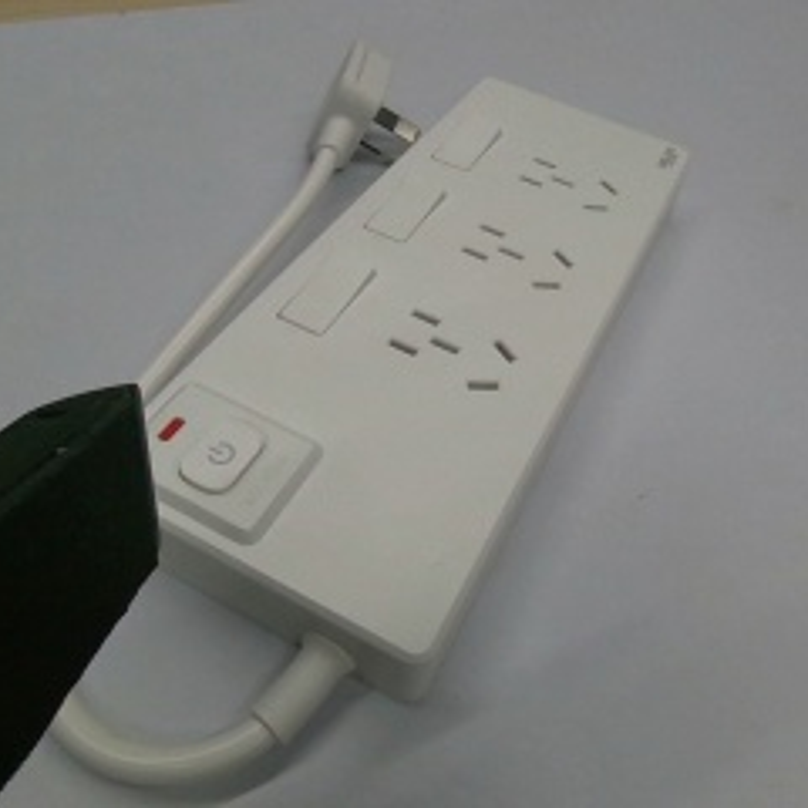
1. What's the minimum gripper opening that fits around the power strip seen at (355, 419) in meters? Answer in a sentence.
A gripper closing on the power strip seen at (355, 419) needs an opening of about 0.083 metres.
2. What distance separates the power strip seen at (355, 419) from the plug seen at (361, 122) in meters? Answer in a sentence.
In the real scene, the power strip seen at (355, 419) and the plug seen at (361, 122) are separated by 0.130 metres, point to point.
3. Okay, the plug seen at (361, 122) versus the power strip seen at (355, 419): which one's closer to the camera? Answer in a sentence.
Weighing the plug seen at (361, 122) against the power strip seen at (355, 419) for camera distance, the nearer is the power strip.
